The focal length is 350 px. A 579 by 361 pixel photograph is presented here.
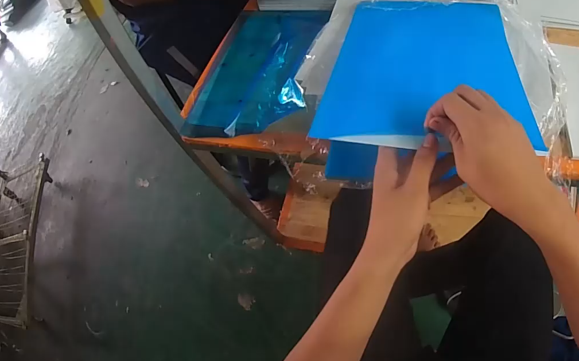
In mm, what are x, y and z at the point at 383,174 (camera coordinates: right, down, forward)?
(92, -6, 336)

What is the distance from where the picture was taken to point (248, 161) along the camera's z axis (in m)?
1.065

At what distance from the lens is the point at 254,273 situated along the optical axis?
1.231m

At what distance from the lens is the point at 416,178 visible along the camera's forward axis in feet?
0.997

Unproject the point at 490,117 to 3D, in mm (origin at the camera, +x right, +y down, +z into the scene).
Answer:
(167, -51, 257)

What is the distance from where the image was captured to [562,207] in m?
0.235

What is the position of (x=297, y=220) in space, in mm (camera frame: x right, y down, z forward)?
(23, 127, 1138)

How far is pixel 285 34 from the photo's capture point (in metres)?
0.664

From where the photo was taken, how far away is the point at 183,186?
5.040 feet

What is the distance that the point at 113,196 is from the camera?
156.6 centimetres

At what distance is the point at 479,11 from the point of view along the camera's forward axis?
0.476m

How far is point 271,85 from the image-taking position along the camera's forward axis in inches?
23.73
